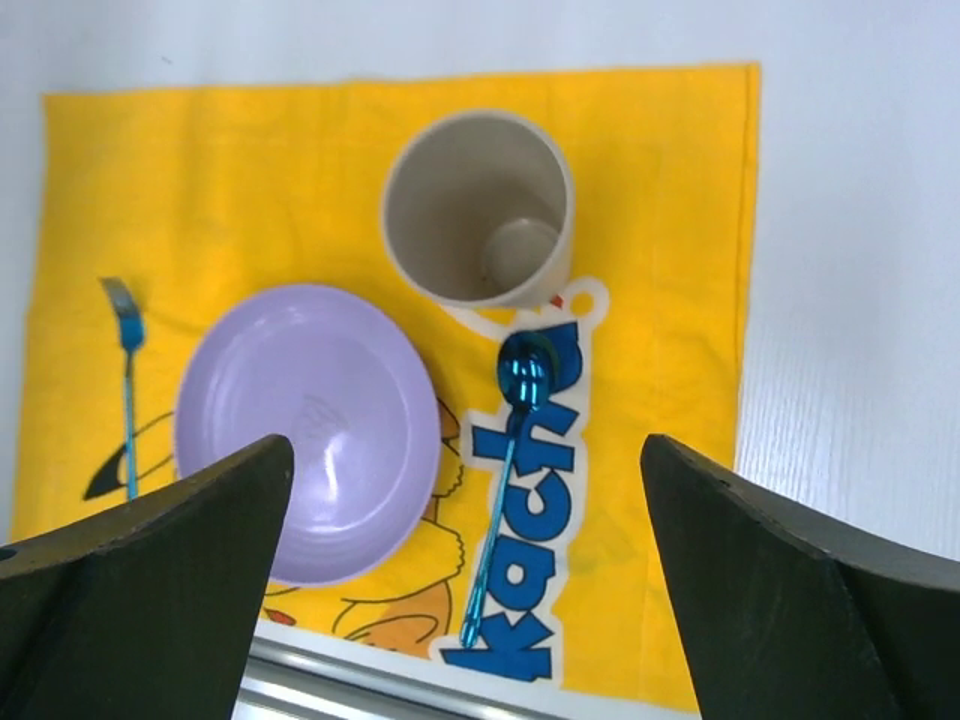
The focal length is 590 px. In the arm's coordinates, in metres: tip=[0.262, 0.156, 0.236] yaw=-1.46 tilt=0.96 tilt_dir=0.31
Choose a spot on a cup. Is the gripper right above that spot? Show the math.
Cup: pixel (477, 195)
Spot straight below the gripper: (561, 418)
Offset right in the image ≈ -0.036 m
Offset up in the image ≈ 0.119 m
Image right, in the arm's axes = (cos(yaw), sin(yaw)) = (cos(-1.46), sin(-1.46)) = (0.111, -0.994)
Image up, in the arm's axes = (-sin(yaw), cos(yaw)) = (0.994, 0.111)
Move = offset right × image right + offset up × image up = -0.036 × (0.111, -0.994) + 0.119 × (0.994, 0.111) = (0.114, 0.049) m
Goal = tip + move = (0.262, 0.156) + (0.114, 0.049) = (0.376, 0.205) m
Length of the move = √(0.114² + 0.049²) = 0.124 m
Lined up (within 0.02 m)? 0.124 ≥ 0.02, so no
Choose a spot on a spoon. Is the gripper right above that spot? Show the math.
Spoon: pixel (528, 366)
Spot straight below the gripper: (561, 418)
Offset right in the image ≈ -0.018 m
Offset up in the image ≈ 0.031 m
Image right, in the arm's axes = (cos(yaw), sin(yaw)) = (cos(-1.46), sin(-1.46)) = (0.111, -0.994)
Image up, in the arm's axes = (-sin(yaw), cos(yaw)) = (0.994, 0.111)
Move = offset right × image right + offset up × image up = -0.018 × (0.111, -0.994) + 0.031 × (0.994, 0.111) = (0.029, 0.021) m
Goal = tip + move = (0.262, 0.156) + (0.029, 0.021) = (0.291, 0.177) m
Length of the move = √(0.029² + 0.021²) = 0.036 m
Lined up (within 0.02 m)? 0.036 ≥ 0.02, so no
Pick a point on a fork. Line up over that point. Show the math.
Fork: pixel (122, 300)
Spot straight below the gripper: (561, 418)
Offset right in the image ≈ -0.336 m
Offset up in the image ≈ 0.084 m
Image right, in the arm's axes = (cos(yaw), sin(yaw)) = (cos(-1.46), sin(-1.46)) = (0.111, -0.994)
Image up, in the arm's axes = (-sin(yaw), cos(yaw)) = (0.994, 0.111)
Move = offset right × image right + offset up × image up = -0.336 × (0.111, -0.994) + 0.084 × (0.994, 0.111) = (0.046, 0.343) m
Goal = tip + move = (0.262, 0.156) + (0.046, 0.343) = (0.308, 0.499) m
Length of the move = √(0.046² + 0.343²) = 0.346 m
Lined up before moving (within 0.02 m)? 0.346 ≥ 0.02, so no
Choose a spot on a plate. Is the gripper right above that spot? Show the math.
Plate: pixel (305, 363)
Spot straight below the gripper: (561, 418)
Offset right in the image ≈ -0.175 m
Offset up in the image ≈ 0.035 m
Image right, in the arm's axes = (cos(yaw), sin(yaw)) = (cos(-1.46), sin(-1.46)) = (0.111, -0.994)
Image up, in the arm's axes = (-sin(yaw), cos(yaw)) = (0.994, 0.111)
Move = offset right × image right + offset up × image up = -0.175 × (0.111, -0.994) + 0.035 × (0.994, 0.111) = (0.015, 0.178) m
Goal = tip + move = (0.262, 0.156) + (0.015, 0.178) = (0.277, 0.334) m
Length of the move = √(0.015² + 0.178²) = 0.179 m
Lined up (within 0.02 m)? 0.179 ≥ 0.02, so no
